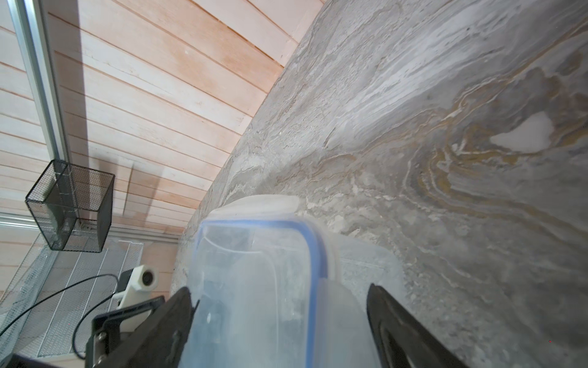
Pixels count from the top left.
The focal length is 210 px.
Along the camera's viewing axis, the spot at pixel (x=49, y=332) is 624 millimeters out.
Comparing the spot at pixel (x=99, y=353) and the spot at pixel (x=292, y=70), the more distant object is the spot at pixel (x=292, y=70).
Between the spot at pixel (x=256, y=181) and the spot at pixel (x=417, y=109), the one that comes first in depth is the spot at pixel (x=417, y=109).
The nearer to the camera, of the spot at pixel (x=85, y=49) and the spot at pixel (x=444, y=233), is the spot at pixel (x=444, y=233).
